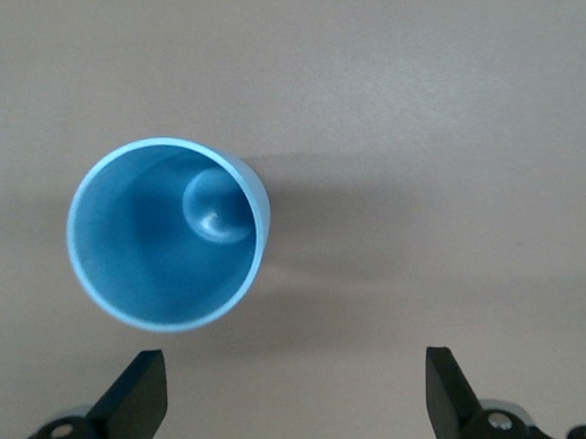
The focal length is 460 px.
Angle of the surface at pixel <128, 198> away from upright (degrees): 3°
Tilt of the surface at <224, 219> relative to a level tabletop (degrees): 1°
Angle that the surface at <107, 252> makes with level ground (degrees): 85°
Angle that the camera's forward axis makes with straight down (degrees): 10°
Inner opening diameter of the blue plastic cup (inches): 2.8 in
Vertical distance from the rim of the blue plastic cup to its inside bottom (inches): 3.7 in
